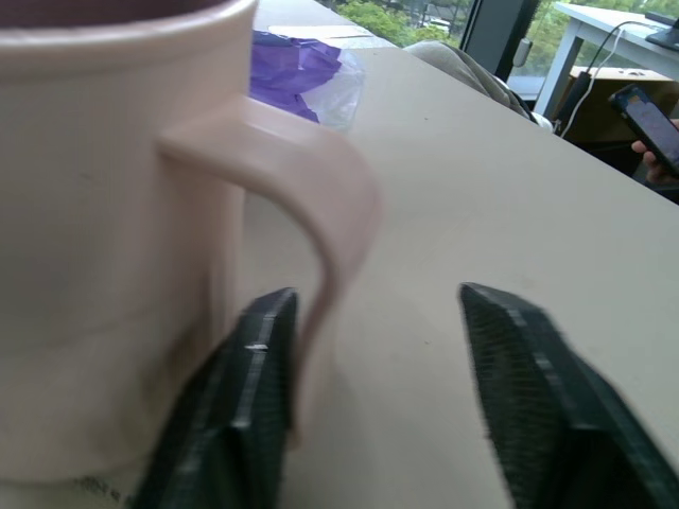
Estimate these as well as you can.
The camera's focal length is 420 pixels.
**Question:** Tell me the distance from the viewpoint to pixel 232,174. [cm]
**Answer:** 6.4 cm

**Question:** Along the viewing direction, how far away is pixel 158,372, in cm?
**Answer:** 8.1 cm

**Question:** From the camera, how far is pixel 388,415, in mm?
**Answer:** 109 mm

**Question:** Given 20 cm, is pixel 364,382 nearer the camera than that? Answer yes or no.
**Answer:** yes

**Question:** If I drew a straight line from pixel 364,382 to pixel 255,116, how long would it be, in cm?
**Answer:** 7.8 cm

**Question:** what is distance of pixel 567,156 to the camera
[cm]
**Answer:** 27.6 cm

